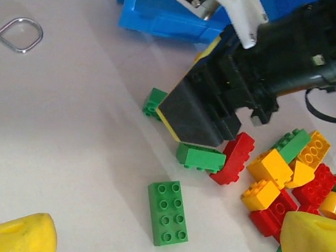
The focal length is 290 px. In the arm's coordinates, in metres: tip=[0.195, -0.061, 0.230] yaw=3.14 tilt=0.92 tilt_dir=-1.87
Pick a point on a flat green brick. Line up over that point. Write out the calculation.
Flat green brick: at (168, 213)
Where the gripper would land: (87, 241)
Gap right in the picture ~ 0.078 m
Gap up in the picture ~ 0.027 m
Picture right, in the arm's axes = (cos(yaw), sin(yaw)) = (cos(3.14), sin(3.14)) = (-1.000, 0.002)
Picture up, in the arm's axes = (-sin(yaw), cos(yaw)) = (-0.002, -1.000)
Move = gap right * picture right + gap up * picture up = 0.078 * (-1.000, 0.002) + 0.027 * (-0.002, -1.000) = (-0.078, -0.027) m
Target = tip + move = (0.195, -0.061) + (-0.078, -0.027) = (0.117, -0.088) m
Length of the move = sqrt((-0.078)**2 + (-0.027)**2) = 0.083 m
Already lined up (within 0.02 m)? 0.083 >= 0.02, so no
